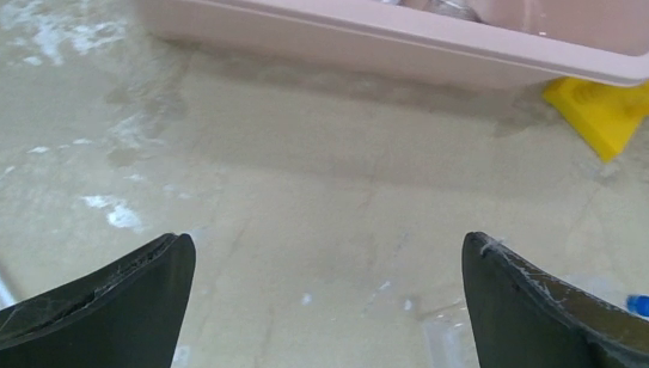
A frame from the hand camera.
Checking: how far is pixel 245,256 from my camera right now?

33.0 cm

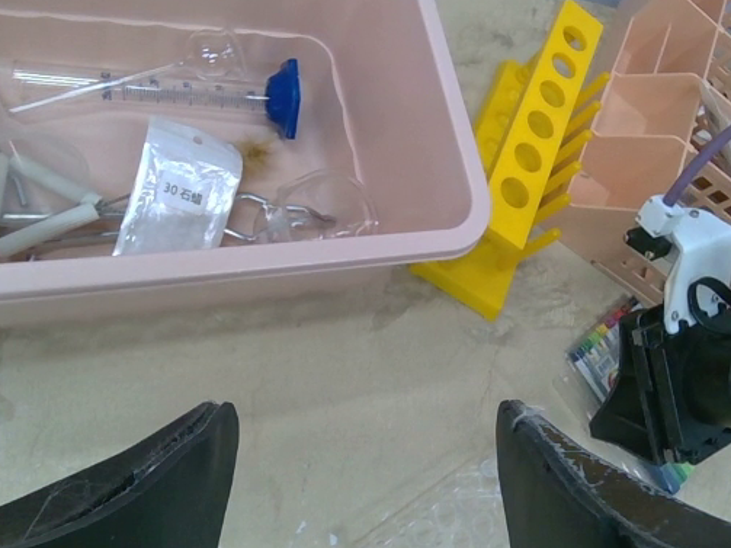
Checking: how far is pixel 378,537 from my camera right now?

38.7 cm

